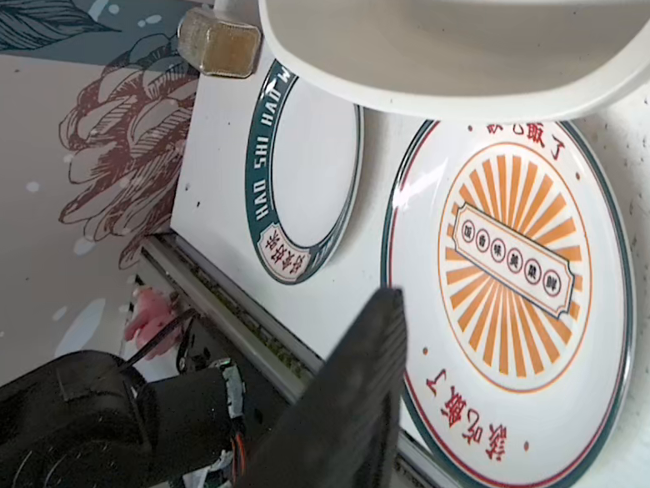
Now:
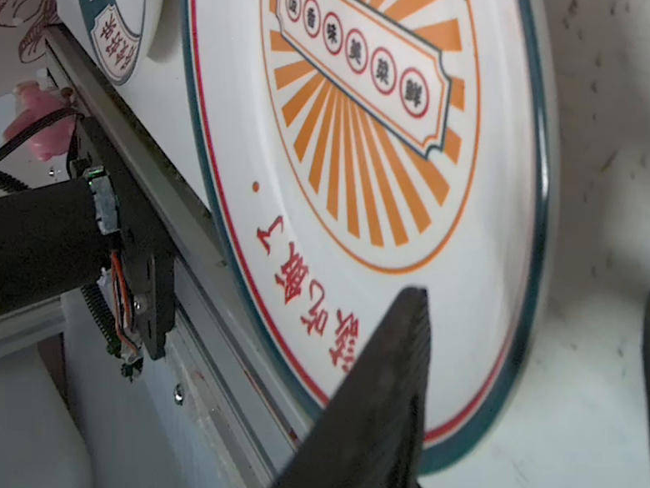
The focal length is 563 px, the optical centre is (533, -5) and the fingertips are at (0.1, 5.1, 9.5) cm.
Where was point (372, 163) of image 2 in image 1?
[521, 325]
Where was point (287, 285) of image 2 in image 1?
[450, 415]
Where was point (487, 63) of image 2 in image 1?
[601, 270]
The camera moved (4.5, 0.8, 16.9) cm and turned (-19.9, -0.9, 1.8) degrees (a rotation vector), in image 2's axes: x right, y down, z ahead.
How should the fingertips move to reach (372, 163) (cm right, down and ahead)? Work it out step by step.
Match in image 1: (521, 325)
Lens distortion: small
Without the rotation = (521, 325) rotated by (19.9, 0.9, -1.8) degrees = (537, 99)
Disparity in x = 537 - 372 = 165 px
Pixels from centre = 537 - 533 = 4 px
Depth = (focal length * move right - pixels from centre * move ahead) / disparity = (563 * 4.5 - 4 * 16.9) / 165 = (2533.5 - 67.6) / 165 = 2465.9 / 165 = 14.9 cm
Right of the camera: about -4.3 cm
Down from the camera: about 4.2 cm
Offset = (right, down, depth) - fingertips = (-4.3, 4.2, 14.9) - (0.1, 5.1, 9.5) = (-4.4, -0.9, 5.4) cm
Is that point where the fingertips would close? no
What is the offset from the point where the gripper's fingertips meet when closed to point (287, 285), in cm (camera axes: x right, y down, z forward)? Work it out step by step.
Match in image 1: (450, 415)
Lens distortion: small
Without the rotation = (450, 415) rotated by (19.9, 0.9, -1.8) degrees = (480, 167)
Disparity in x = 480 - 287 = 193 px
Pixels from centre = 480 - 533 = -53 px
Depth = (focal length * move right - pixels from centre * move ahead) / disparity = (563 * 4.5 - (-53) * 16.9) / 193 = (2533.5 - (-895.7)) / 193 = 3429.2 / 193 = 17.8 cm
Right of the camera: about -7.8 cm
Down from the camera: about 8.6 cm
Offset = (right, down, depth) - fingertips = (-7.8, 8.6, 17.8) - (0.1, 5.1, 9.5) = (-7.9, 3.5, 8.3) cm
Is that point where the fingertips would close? no
